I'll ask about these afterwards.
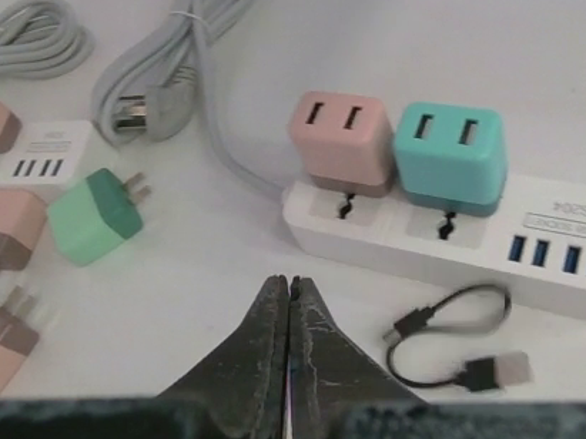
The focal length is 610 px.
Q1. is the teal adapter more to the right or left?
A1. right

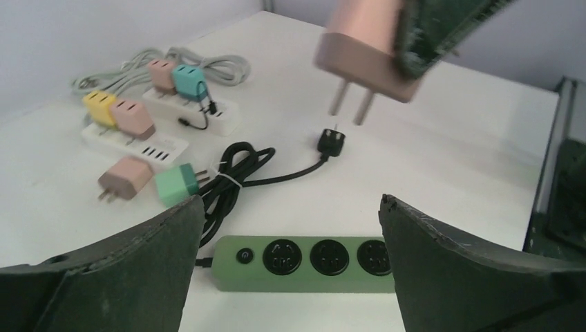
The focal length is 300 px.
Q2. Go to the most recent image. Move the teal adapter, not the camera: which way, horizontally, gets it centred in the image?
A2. right

